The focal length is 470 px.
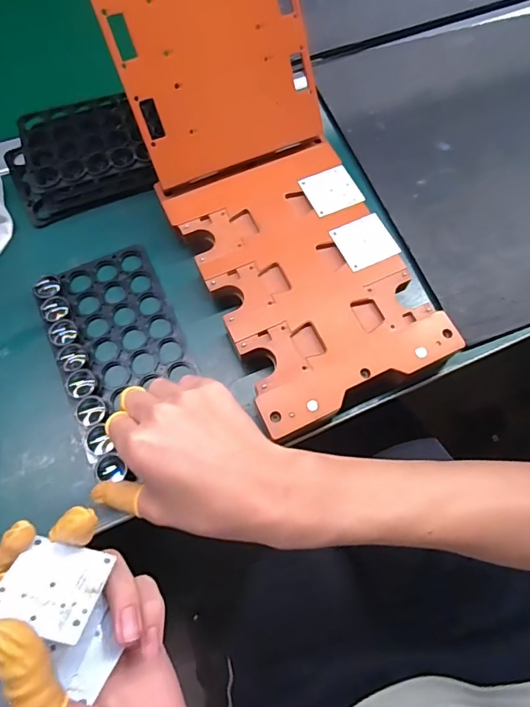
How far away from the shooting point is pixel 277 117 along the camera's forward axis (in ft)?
1.297

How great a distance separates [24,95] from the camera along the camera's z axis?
875 mm

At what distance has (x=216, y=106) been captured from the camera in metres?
0.375

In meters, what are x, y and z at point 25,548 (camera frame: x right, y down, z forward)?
(-0.118, 0.094, 0.245)

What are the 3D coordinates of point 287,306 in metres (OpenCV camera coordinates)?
(0.018, -0.039, 0.377)

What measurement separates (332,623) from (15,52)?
1033 mm

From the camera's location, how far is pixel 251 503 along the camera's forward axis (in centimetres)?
28.5

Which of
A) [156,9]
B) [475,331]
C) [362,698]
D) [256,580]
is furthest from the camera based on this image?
[256,580]

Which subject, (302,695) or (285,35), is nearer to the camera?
(285,35)

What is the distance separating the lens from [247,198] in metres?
0.407

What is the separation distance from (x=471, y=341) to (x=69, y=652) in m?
0.349

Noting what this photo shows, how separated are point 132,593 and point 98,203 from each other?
33.8 centimetres

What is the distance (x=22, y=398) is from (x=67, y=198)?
18.6cm

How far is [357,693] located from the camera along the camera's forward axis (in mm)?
446

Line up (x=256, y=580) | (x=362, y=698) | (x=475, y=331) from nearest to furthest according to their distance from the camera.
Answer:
(x=475, y=331), (x=362, y=698), (x=256, y=580)

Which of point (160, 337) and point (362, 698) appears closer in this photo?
point (160, 337)

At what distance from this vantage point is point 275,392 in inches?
13.90

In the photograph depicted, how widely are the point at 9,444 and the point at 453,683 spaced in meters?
0.427

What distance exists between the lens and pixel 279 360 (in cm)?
36.1

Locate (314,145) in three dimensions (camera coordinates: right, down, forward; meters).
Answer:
(0.047, -0.200, 0.427)

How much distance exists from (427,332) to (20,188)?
40.1 cm

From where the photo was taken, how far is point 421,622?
462mm

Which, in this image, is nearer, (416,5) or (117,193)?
(117,193)
